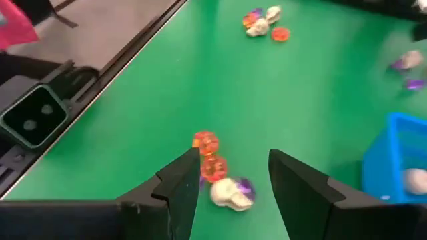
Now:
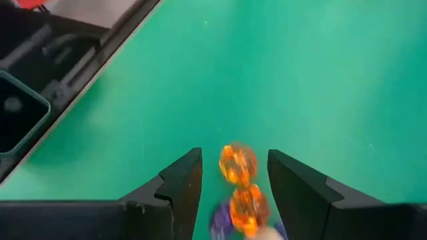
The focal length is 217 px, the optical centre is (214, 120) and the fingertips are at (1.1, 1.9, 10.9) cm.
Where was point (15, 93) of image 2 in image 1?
[49, 102]
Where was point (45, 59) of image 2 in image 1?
[67, 81]
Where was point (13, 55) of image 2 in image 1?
[50, 75]
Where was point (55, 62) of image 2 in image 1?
[72, 83]
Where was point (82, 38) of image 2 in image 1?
[89, 69]
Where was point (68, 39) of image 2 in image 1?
[81, 69]
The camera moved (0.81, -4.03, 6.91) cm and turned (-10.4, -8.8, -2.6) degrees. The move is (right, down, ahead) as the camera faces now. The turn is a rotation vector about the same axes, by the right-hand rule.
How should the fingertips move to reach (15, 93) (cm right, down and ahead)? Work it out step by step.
Same point in image 1: (49, 102)
Lens distortion: small
Corrected for the turn = (49, 102) rotated by (10.4, 8.8, 2.6) degrees = (94, 59)
Disparity in x = 94 - 15 = 79 px
Pixels from centre = 94 - 214 = -120 px
Depth = (focal length * move right - pixels from centre * move ahead) / disparity = (217 * 0.81 - (-120) * 6.91) / 79 = (175.77 - (-829.2)) / 79 = 1004.97 / 79 = 12.7 cm
Right of the camera ~ -11.9 cm
Down from the camera ~ -1.7 cm
From the fingertips = (right, down, depth) - fingertips = (-11.9, -1.7, 12.7) - (1.1, 1.9, 10.9) = (-13.0, -3.6, 1.8) cm
Between the fingers? no
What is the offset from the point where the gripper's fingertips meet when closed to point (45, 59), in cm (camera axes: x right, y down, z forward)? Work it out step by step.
Same point in image 1: (67, 81)
Lens distortion: small
Corrected for the turn = (67, 81) rotated by (10.4, 8.8, 2.6) degrees = (108, 38)
Disparity in x = 108 - 45 = 63 px
Pixels from centre = 108 - 214 = -106 px
Depth = (focal length * move right - pixels from centre * move ahead) / disparity = (217 * 0.81 - (-106) * 6.91) / 63 = (175.77 - (-732.46)) / 63 = 908.23 / 63 = 14.4 cm
Right of the camera ~ -11.4 cm
Down from the camera ~ -4.1 cm
From the fingertips = (right, down, depth) - fingertips = (-11.4, -4.1, 14.4) - (1.1, 1.9, 10.9) = (-12.5, -6.0, 3.5) cm
Between the fingers? no
